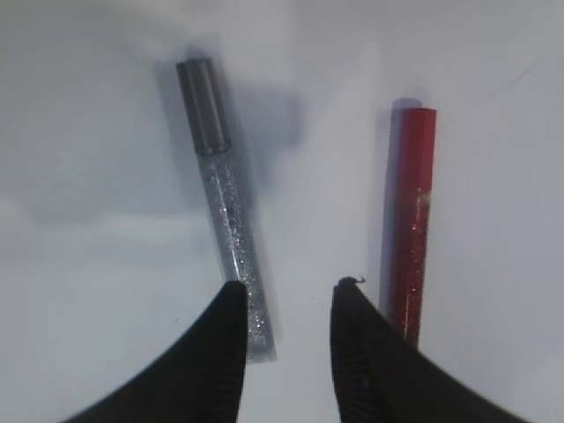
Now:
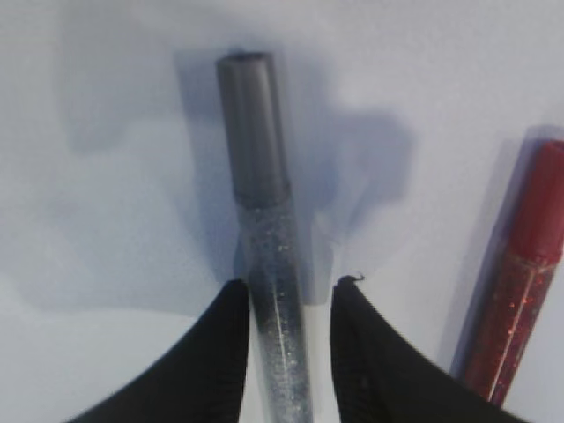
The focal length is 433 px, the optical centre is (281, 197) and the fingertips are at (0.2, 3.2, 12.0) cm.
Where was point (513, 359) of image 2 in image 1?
[419, 272]
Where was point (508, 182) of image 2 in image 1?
[389, 140]
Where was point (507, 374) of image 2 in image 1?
[417, 284]
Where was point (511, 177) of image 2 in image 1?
[390, 136]
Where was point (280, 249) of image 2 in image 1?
[227, 185]
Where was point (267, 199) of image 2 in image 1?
[215, 148]
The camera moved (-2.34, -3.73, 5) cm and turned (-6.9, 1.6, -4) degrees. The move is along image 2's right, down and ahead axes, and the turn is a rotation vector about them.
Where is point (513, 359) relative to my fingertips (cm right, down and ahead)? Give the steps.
Match in image 1: (419, 272)
Lens distortion: small
Without the rotation = (419, 272) rotated by (6.9, -1.6, 4) degrees = (400, 228)
Parallax in y = 228 − 359 = -131 px
Pixels from centre = 228 − 197 = 31 px
Depth = (focal length × move down − pixels from centre × move ahead) ÷ parallax = (433 × (-3.73) − 31 × 5) ÷ (-131) = (-1615.09 − 155) ÷ (-131) = -1770.09 ÷ (-131) = 13.5 cm
Right of the camera = (x − centre x) × depth ÷ focal length = (513 − 281) × 13.5 ÷ 433 = 7.2 cm
Down from the camera = (y − centre y) × depth ÷ focal length = (359 − 197) × 13.5 ÷ 433 = 5.1 cm
Offset = (right, down, depth) − fingertips = (7.2, 5.1, 13.5) − (0.2, 3.2, 12.0) = (7.0, 1.9, 1.5) cm
Would closing now pinch that exact spot? no
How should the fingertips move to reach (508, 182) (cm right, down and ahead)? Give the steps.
Match in image 1: (389, 140)
Lens distortion: small
Without the rotation = (389, 140) rotated by (6.9, -1.6, 4) degrees = (384, 94)
Parallax in x = 384 − 508 = -124 px
Pixels from centre = 384 − 281 = 103 px
Depth = (focal length × move right − pixels from centre × move ahead) ÷ parallax = (433 × (-2.34) − 103 × 5) ÷ (-124) = (-1013.22 − 515) ÷ (-124) = -1528.22 ÷ (-124) = 12.3 cm
Right of the camera = (x − centre x) × depth ÷ focal length = (508 − 281) × 12.3 ÷ 433 = 6.4 cm
Down from the camera = (y − centre y) × depth ÷ focal length = (182 − 197) × 12.3 ÷ 433 = -0.4 cm
Offset = (right, down, depth) − fingertips = (6.4, -0.4, 12.3) − (0.2, 3.2, 12.0) = (6.2, -3.6, 0.3) cm
Would closing now pinch that exact spot? no
